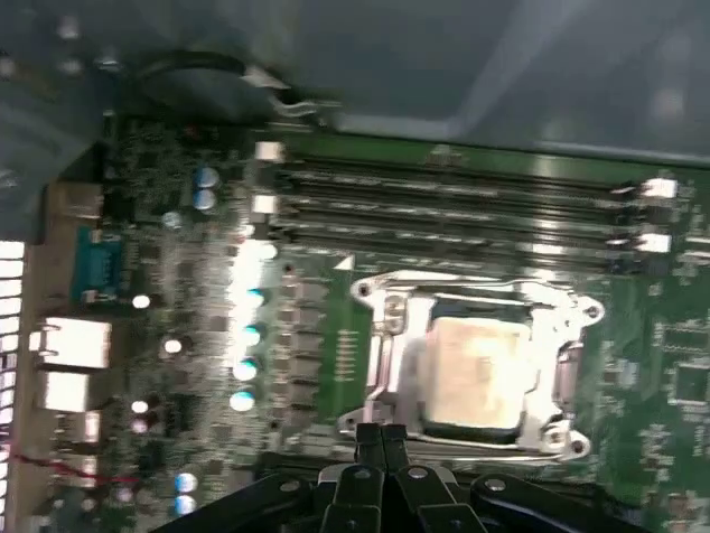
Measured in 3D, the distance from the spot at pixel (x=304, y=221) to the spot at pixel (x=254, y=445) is 9.6 centimeters.
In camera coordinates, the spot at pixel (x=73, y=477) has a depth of 17.0 centimeters.
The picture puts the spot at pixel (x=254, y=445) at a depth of 18.4 centimeters.
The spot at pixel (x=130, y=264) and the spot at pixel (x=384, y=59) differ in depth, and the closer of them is the spot at pixel (x=384, y=59).
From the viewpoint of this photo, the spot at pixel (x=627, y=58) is 10.7 centimeters away.
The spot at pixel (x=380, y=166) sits 18.2 centimeters from the camera.
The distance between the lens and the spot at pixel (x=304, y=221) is 18.1 centimeters.
